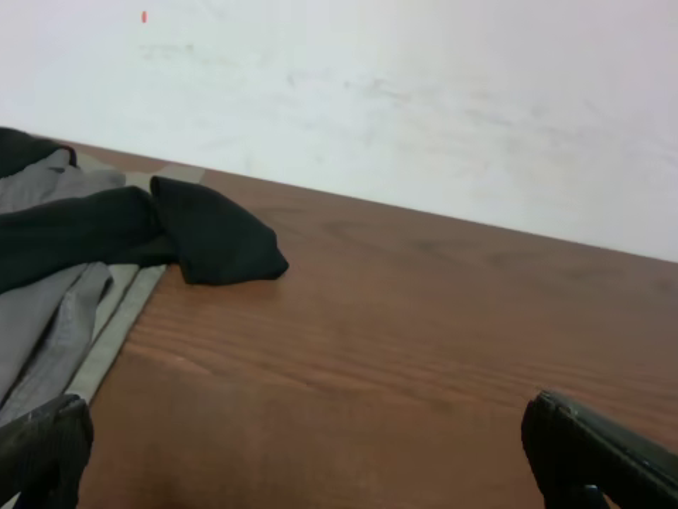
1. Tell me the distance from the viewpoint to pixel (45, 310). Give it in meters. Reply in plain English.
Along the camera's viewing axis, pixel (45, 310) is 0.280 meters out.
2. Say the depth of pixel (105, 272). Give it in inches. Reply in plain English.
Along the camera's viewing axis, pixel (105, 272) is 12.9 inches out.
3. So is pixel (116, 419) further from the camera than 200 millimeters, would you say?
yes
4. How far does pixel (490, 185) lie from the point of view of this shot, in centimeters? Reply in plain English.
The camera is separated from pixel (490, 185) by 63.0 centimeters.
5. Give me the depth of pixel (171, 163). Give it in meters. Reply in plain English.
The distance from the camera to pixel (171, 163) is 0.590 meters.
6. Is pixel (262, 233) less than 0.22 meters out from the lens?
no
